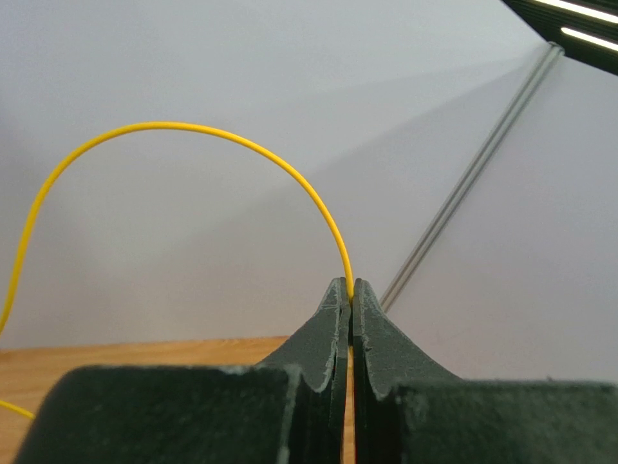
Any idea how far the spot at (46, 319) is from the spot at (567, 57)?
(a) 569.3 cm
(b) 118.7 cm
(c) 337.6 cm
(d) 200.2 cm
(b) 118.7 cm
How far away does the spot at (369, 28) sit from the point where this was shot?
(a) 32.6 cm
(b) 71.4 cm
(b) 71.4 cm
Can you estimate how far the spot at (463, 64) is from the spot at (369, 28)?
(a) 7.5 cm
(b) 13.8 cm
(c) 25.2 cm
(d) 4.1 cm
(c) 25.2 cm
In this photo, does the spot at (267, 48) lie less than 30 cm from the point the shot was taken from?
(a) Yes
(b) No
(b) No
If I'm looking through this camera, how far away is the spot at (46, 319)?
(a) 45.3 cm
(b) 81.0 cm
(b) 81.0 cm
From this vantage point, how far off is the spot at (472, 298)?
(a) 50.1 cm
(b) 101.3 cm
(b) 101.3 cm
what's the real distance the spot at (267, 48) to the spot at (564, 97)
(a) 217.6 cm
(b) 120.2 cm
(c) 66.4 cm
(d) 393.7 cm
(c) 66.4 cm
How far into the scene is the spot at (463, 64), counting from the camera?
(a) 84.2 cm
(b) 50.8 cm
(a) 84.2 cm
